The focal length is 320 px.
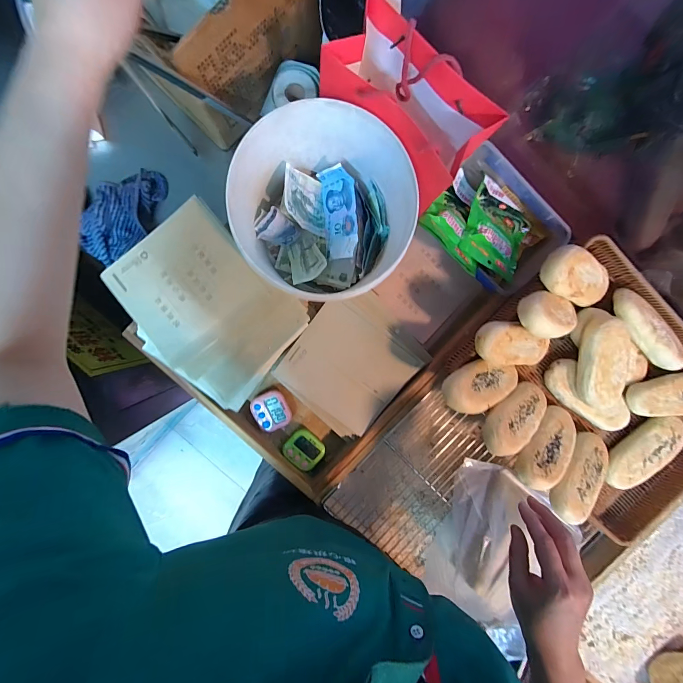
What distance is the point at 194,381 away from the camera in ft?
1.525

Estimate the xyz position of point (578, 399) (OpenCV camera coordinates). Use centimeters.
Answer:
(36.5, 8.9, 49.8)

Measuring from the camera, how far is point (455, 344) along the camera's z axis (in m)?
0.539

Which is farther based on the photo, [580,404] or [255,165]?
[580,404]

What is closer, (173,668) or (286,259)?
(173,668)

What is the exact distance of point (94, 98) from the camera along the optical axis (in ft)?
0.759

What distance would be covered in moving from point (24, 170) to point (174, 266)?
0.777 feet

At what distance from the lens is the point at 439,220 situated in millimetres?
479

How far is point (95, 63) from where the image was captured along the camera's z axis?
0.224 meters

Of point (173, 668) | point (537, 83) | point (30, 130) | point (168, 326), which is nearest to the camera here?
point (173, 668)

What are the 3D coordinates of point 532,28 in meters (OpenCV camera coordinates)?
(0.284, -0.465, 0.479)

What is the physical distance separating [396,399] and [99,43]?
0.507m

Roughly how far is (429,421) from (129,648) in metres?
0.497

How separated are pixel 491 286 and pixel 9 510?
556 mm

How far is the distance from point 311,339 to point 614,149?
1.227 metres

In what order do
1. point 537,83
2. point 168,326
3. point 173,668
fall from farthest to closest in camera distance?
point 537,83 → point 168,326 → point 173,668

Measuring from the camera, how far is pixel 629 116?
0.957 m

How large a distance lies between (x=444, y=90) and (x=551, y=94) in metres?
0.273

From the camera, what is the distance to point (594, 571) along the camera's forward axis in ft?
1.914

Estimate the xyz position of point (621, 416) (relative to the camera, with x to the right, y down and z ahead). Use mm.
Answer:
(442, 119, 510)

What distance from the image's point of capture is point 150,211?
525mm

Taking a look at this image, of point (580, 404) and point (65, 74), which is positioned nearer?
point (65, 74)

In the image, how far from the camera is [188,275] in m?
0.447
